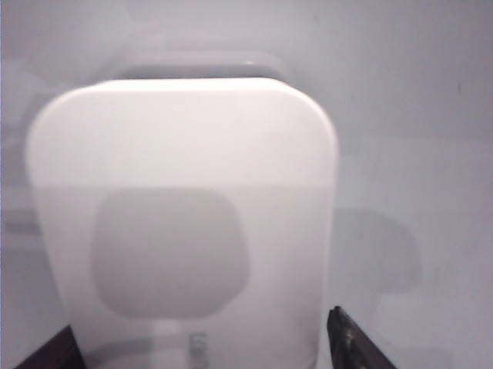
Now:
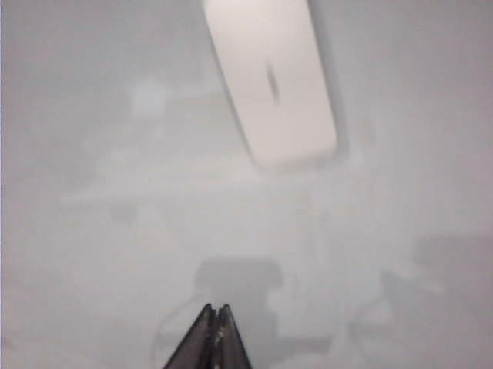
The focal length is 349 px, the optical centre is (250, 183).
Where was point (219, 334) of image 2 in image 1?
on the gripper
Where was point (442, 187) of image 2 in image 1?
out of view
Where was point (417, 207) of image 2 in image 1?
out of view
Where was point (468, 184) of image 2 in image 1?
out of view
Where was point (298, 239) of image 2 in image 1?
out of view
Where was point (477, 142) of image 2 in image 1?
out of view
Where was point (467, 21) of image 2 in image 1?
out of view
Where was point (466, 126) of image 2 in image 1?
out of view
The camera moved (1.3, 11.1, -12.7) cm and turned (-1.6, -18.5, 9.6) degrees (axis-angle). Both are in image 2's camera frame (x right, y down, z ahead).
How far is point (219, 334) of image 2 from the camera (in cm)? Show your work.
Same point in image 1: it moves with the camera, so can't triangulate
Depth by eye ≈ 8.7 cm
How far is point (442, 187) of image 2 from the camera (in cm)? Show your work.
Same point in image 1: out of view, so can't triangulate
Depth by eye ≈ 25.9 cm
